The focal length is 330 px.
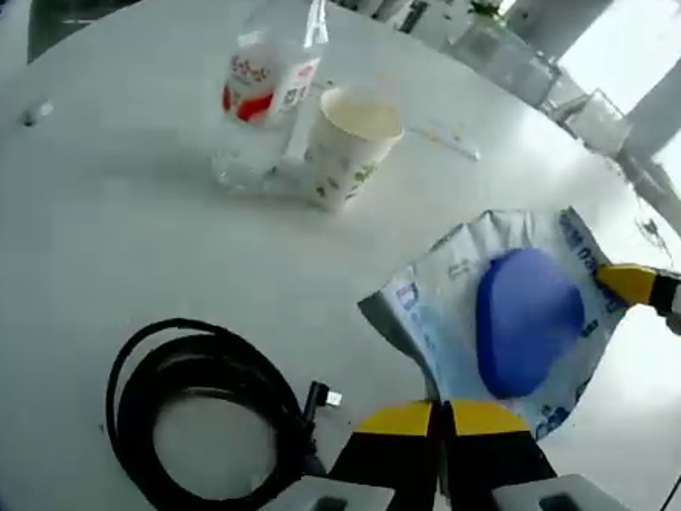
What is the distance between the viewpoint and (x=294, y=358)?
0.623 feet

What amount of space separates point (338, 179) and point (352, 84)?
0.27 metres

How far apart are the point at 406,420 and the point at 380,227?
0.667ft

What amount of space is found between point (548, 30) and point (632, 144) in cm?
297.5

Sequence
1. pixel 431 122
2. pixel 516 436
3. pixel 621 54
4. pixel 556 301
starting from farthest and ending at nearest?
pixel 621 54
pixel 431 122
pixel 556 301
pixel 516 436

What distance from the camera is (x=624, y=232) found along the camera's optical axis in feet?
1.83

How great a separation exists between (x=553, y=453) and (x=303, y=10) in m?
0.36

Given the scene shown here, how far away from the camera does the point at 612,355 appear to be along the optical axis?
281 mm

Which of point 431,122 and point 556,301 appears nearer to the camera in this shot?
point 556,301

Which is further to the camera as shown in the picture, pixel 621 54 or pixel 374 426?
pixel 621 54

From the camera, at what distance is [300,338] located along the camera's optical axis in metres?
0.20

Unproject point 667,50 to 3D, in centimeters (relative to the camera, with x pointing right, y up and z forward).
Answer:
(286.2, 209.1, 142.8)

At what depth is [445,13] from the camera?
2.15 meters

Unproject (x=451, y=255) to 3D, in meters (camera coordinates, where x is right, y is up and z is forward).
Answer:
(0.050, 0.000, 0.143)

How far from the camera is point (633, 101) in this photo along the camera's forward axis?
1885mm

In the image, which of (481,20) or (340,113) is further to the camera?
(481,20)

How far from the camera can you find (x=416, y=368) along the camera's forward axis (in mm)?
209

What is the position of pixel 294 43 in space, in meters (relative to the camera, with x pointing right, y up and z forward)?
(-0.036, 0.121, 0.163)

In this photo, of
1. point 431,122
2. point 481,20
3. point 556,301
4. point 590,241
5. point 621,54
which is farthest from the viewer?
point 621,54

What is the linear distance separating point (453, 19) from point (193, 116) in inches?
111.42

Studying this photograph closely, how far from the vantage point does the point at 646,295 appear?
15.4 cm

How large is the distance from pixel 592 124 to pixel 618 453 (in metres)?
2.04

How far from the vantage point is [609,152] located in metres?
1.51
